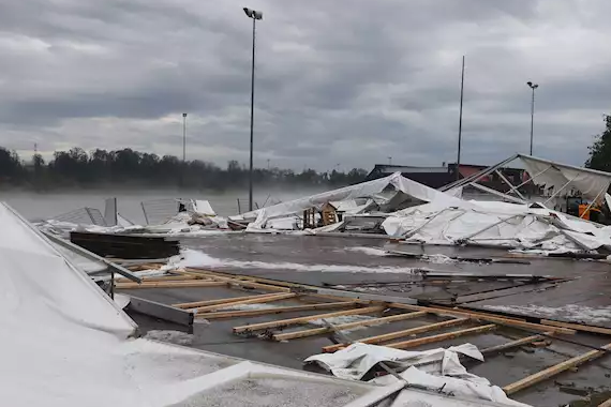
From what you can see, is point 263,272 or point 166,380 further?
point 263,272

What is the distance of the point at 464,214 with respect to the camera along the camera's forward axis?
30.9 meters

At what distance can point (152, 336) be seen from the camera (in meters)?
9.51

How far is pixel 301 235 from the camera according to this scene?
1364 inches

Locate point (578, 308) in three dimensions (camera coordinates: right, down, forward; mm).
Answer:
(4944, 1932, 12876)

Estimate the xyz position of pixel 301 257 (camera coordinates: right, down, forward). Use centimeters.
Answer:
(-11, 178, 2293)

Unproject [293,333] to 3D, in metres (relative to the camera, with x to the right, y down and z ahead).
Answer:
(-0.17, 1.81, 9.77)

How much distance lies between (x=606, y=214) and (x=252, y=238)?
1647 centimetres

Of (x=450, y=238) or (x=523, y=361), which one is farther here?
(x=450, y=238)

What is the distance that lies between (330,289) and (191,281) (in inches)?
122

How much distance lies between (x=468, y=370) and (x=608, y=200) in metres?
27.5

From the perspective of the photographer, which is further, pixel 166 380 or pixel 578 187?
pixel 578 187

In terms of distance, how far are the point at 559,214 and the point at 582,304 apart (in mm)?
17514

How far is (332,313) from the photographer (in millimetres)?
11768

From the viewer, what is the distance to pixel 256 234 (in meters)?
34.4

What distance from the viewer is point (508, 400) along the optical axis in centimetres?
659

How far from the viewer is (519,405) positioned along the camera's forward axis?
621 cm

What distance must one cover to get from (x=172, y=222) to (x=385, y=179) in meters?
12.1

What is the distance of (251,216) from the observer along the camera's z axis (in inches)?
1560

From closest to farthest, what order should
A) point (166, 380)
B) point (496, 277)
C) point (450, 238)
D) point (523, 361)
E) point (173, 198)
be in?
point (166, 380) → point (523, 361) → point (496, 277) → point (450, 238) → point (173, 198)

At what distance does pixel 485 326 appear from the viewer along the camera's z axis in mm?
10601

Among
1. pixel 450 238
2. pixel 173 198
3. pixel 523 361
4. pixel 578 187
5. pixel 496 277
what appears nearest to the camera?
pixel 523 361

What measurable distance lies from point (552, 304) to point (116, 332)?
863cm
